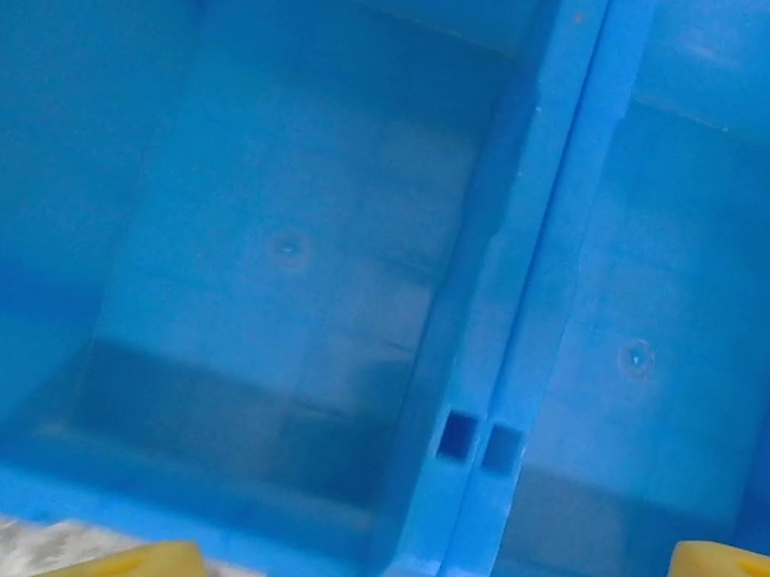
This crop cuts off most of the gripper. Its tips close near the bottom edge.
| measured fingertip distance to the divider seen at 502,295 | 6.5 centimetres |
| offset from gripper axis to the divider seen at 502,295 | right: 1.5 centimetres and up: 2.7 centimetres |
